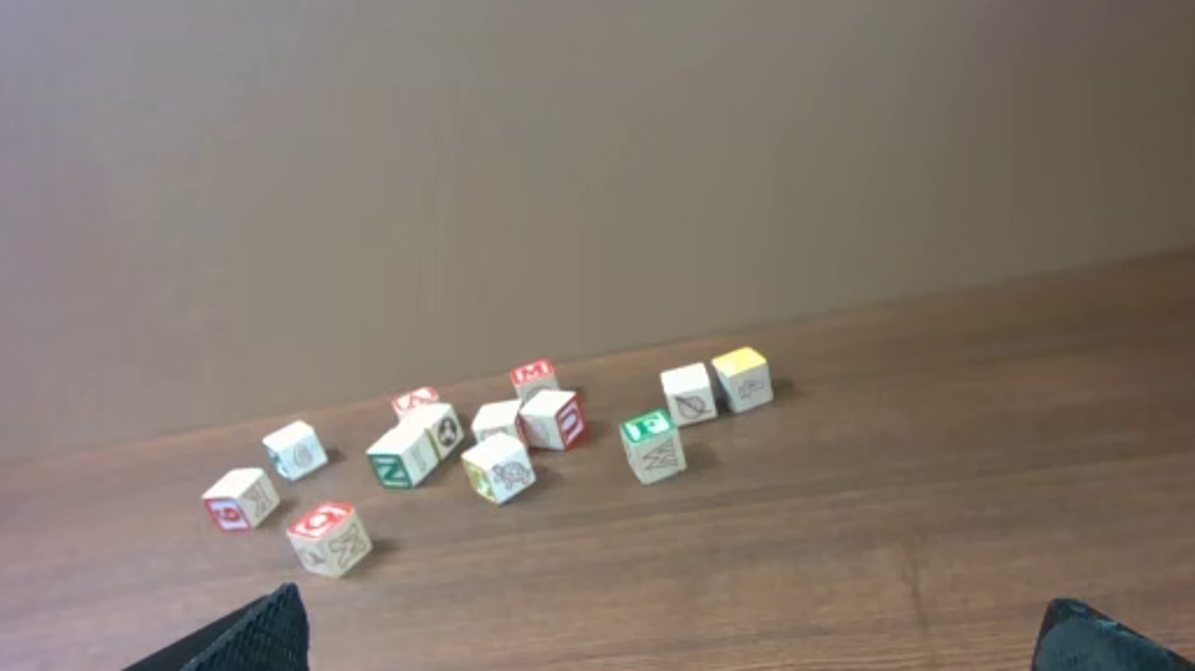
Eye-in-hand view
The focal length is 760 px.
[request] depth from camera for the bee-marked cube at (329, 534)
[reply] about 43.2 cm
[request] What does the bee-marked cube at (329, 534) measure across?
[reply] about 3.7 cm
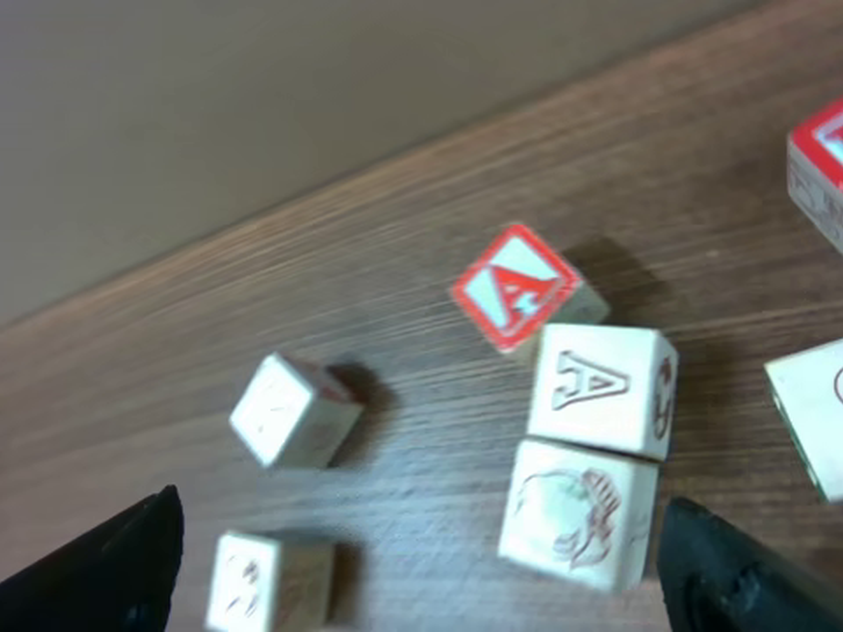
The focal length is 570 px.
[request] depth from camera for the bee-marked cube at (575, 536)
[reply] about 13.6 cm
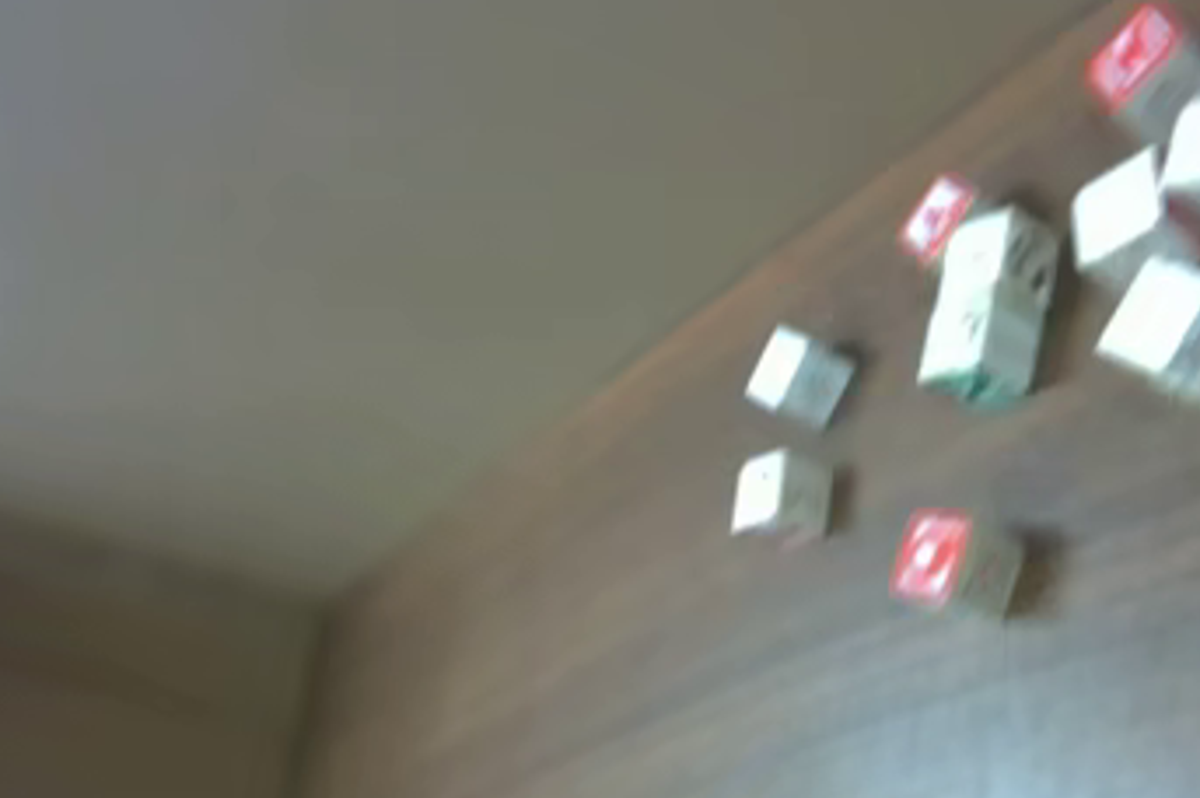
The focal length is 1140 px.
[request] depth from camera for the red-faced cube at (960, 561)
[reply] about 38.5 cm
